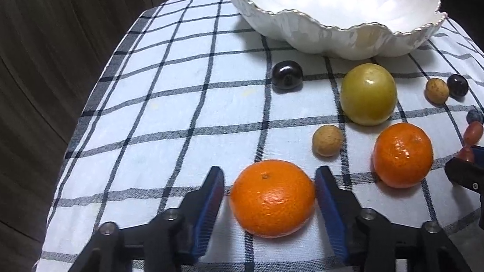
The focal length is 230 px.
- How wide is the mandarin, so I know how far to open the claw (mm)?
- 43 millimetres
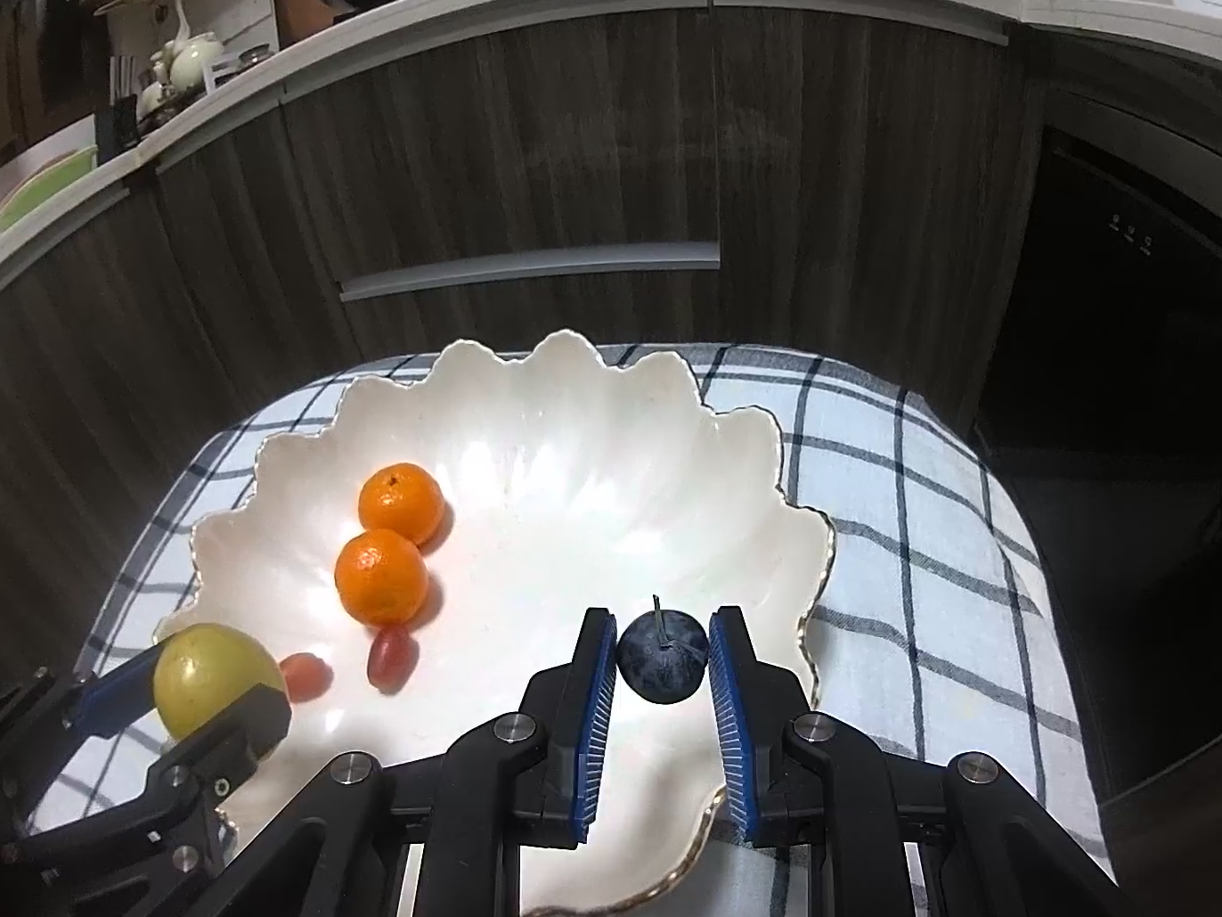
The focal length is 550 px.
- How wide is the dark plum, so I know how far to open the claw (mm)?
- 20 millimetres
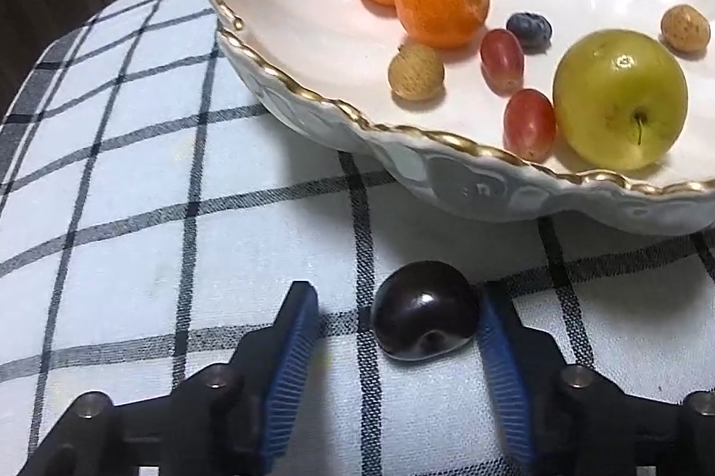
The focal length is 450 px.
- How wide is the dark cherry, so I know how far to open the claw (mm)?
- 29 millimetres
